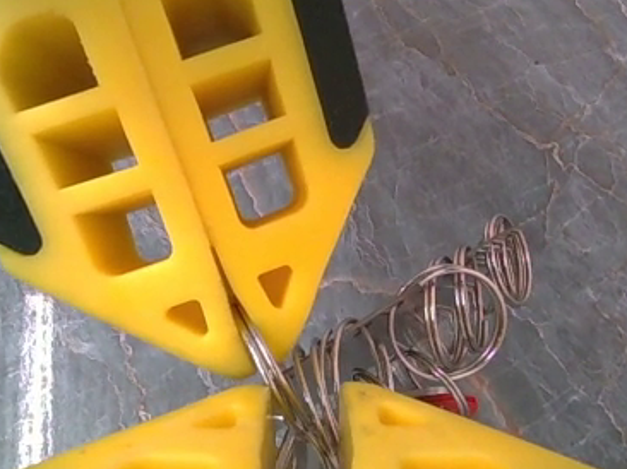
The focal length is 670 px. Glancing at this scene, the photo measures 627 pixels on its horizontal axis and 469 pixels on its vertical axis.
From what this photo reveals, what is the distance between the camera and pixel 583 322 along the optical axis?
0.810 ft

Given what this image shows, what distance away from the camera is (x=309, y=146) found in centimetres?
8.9

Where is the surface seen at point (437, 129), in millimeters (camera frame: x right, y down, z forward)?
(54, -46, 288)

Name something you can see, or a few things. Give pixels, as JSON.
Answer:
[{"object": "red key", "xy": [446, 403]}]

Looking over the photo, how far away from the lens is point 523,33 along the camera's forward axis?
31.5 centimetres

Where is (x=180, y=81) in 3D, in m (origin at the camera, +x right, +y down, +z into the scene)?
(-0.016, -0.019, 0.082)

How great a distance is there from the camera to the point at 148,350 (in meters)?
0.243

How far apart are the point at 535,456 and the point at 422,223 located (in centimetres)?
19.6

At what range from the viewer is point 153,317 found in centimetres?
9.2

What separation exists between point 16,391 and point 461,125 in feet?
0.665

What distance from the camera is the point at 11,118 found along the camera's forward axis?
79 mm

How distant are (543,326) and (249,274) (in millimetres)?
181

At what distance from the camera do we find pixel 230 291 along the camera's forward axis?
94mm

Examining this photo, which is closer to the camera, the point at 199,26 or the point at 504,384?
the point at 199,26

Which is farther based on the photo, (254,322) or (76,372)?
(76,372)

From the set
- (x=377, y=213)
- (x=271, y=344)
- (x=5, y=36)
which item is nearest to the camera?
(x=5, y=36)

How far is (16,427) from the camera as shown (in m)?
0.231

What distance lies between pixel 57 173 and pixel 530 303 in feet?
0.666
